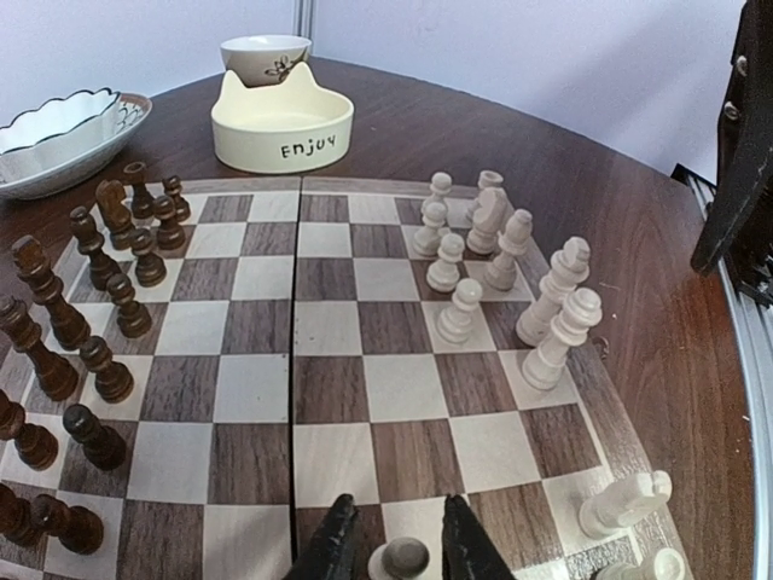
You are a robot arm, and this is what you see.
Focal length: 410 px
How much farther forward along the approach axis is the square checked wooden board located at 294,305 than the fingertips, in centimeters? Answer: About 9.7 centimeters, forward only.
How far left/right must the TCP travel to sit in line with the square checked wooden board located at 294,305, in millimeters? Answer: Looks like 48 millimeters left.
